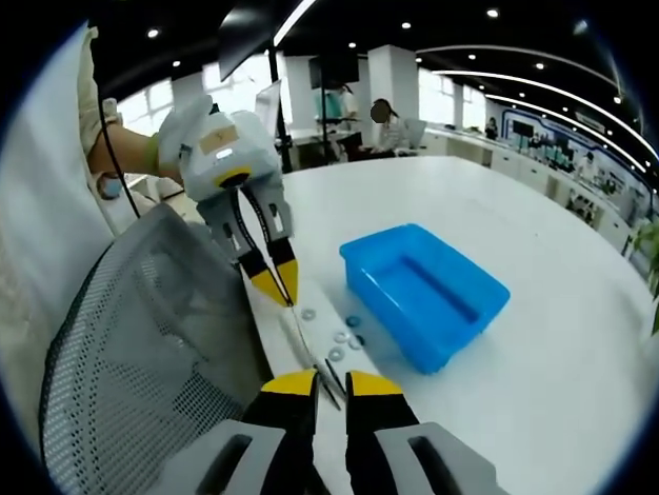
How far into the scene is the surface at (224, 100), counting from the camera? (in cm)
301.6 centimeters
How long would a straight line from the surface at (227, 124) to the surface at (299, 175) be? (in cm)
61.8 centimeters
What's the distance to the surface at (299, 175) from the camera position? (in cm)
71.7 centimeters
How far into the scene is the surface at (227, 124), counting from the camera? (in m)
0.121 meters
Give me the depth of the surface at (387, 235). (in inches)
11.0 inches
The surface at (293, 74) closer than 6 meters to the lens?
yes
